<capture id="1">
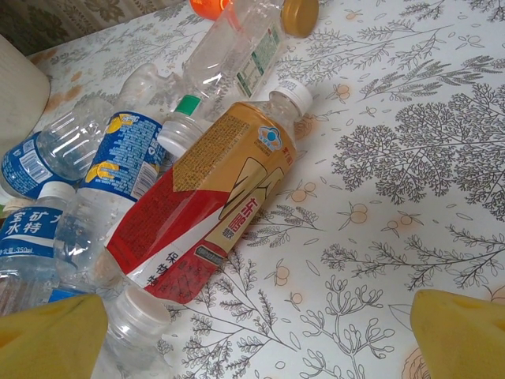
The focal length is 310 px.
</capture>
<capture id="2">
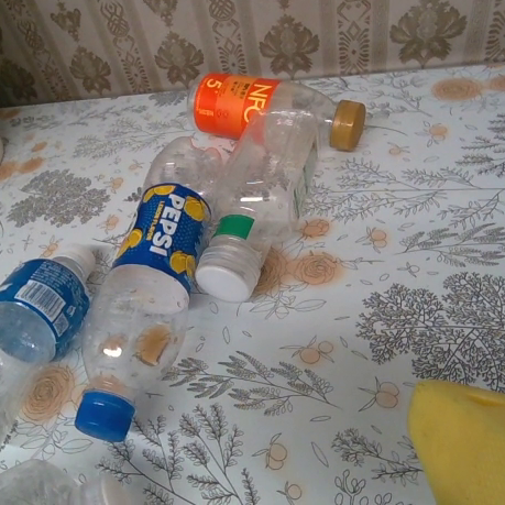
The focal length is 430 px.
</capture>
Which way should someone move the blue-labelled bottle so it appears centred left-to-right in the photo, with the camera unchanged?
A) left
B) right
B
